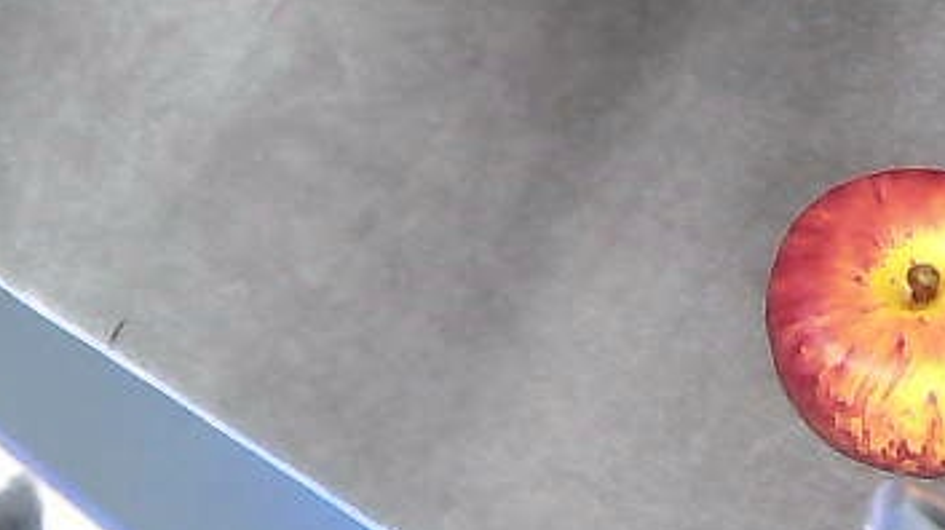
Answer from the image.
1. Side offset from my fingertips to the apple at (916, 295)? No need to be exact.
Right 11 cm.
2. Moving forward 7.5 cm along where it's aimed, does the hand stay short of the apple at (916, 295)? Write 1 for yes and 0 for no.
1
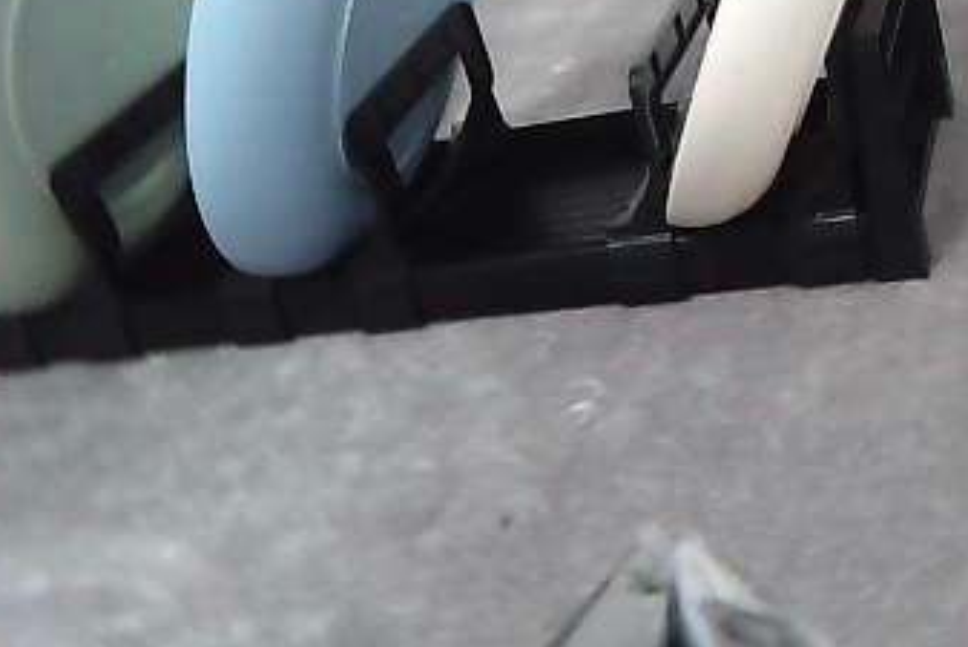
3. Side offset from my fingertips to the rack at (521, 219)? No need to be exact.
Left 6 cm.
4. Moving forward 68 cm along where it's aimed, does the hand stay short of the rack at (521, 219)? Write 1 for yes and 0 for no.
0
